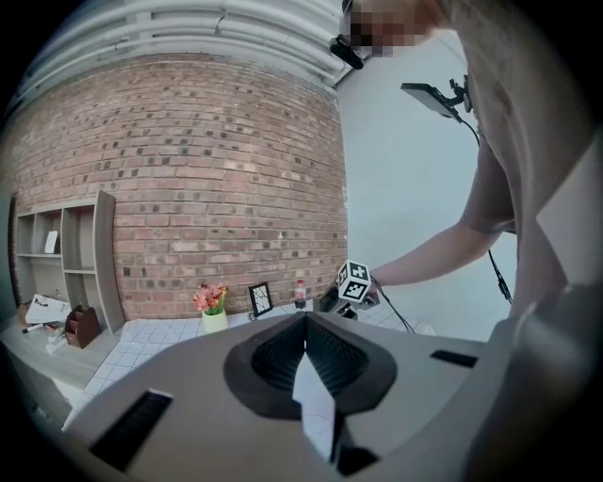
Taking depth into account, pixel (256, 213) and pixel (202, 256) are 0.34 m apart.
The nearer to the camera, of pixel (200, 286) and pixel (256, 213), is pixel (200, 286).
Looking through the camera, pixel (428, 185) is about 0.55 m away.
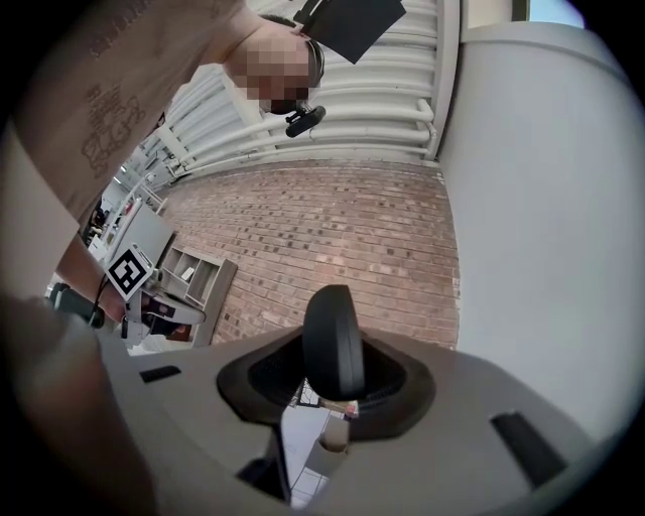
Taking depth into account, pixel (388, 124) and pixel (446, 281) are 1.29 m apart.
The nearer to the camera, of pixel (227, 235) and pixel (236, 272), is pixel (236, 272).
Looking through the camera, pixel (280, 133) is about 1.26 m away.
